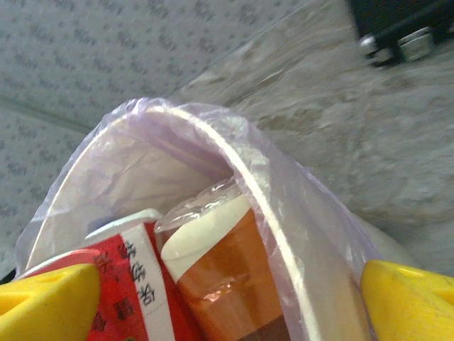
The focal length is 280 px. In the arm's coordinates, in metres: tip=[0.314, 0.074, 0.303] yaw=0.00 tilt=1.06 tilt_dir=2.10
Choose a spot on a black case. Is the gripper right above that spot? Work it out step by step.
Black case: at (399, 31)
Spot straight below the gripper: (414, 282)
Gap right in the picture: about 0.063 m, ignoring height (the point only appears left of the landing spot because of the viewpoint)
Gap up in the picture: about 0.255 m
Picture right, in the arm's axes = (cos(yaw), sin(yaw)) = (cos(0.00), sin(0.00)) = (1.000, 0.000)
Picture up, in the arm's axes = (-sin(yaw), cos(yaw)) = (0.000, 1.000)
Move = gap right * picture right + gap up * picture up = 0.063 * (1.000, 0.000) + 0.255 * (0.000, 1.000) = (0.063, 0.255) m
New position = tip + move = (0.314, 0.074) + (0.063, 0.255) = (0.377, 0.329) m
Distance to move = sqrt(0.063^2 + 0.255^2) = 0.263 m
Lined up (within 0.02 m)? 0.263 >= 0.02, so no
